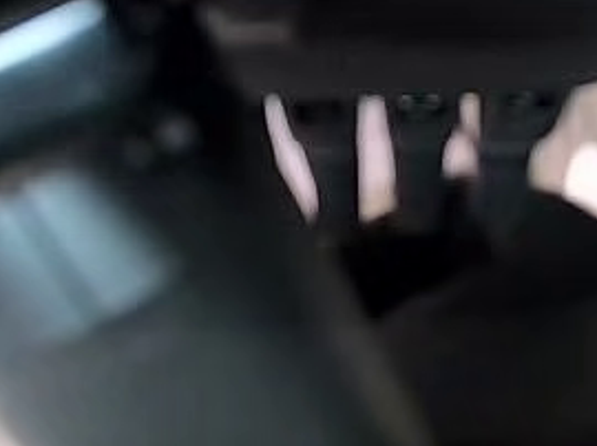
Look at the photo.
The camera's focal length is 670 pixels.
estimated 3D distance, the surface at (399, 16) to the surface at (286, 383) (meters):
0.04
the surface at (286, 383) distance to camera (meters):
0.07
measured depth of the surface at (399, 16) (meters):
0.07
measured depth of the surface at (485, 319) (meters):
0.15
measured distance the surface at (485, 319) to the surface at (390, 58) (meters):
0.09
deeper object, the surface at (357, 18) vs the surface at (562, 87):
surface at (562, 87)
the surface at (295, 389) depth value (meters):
0.07
